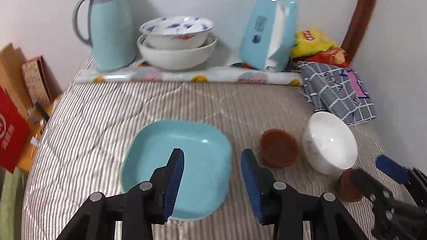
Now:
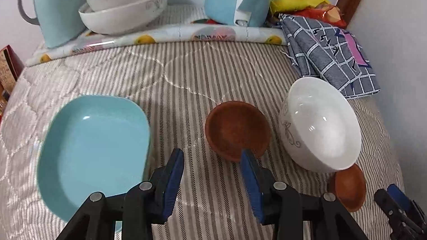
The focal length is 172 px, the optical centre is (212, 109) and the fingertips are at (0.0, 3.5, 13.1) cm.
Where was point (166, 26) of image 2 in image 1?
[215, 69]
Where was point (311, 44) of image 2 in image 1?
[322, 86]
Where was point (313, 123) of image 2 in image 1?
[324, 143]
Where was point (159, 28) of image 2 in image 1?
[209, 69]
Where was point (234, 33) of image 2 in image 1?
[266, 77]
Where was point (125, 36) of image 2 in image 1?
[182, 73]
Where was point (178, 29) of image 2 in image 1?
[226, 72]
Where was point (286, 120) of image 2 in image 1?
[306, 142]
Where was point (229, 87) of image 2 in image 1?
[266, 119]
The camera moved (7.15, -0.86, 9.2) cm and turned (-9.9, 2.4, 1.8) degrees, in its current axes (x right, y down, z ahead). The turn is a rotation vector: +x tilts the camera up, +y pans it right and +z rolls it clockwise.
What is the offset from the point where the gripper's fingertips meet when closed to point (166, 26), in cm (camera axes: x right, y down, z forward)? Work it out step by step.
In image 1: (215, 69)
Lens distortion: too large to triangulate
Estimated depth: about 28.3 cm
Right of the camera: about -8.4 cm
Down from the camera: about -15.3 cm
From the fingertips = (right, down, depth) - fingertips = (-8.4, -15.3, 28.3) - (0.0, 3.5, 13.1) = (-8.4, -18.8, 15.2) cm
If I closed now, would that point be between the fingertips? no
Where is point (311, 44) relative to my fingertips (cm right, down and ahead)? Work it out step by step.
In image 1: (322, 86)
Lens distortion: too large to triangulate
Estimated depth: about 24.8 cm
Right of the camera: about 17.3 cm
Down from the camera: about -11.4 cm
From the fingertips = (right, down, depth) - fingertips = (17.3, -11.4, 24.8) - (0.0, 3.5, 13.1) = (17.3, -14.9, 11.7) cm
If I closed now, would that point be between the fingertips? no
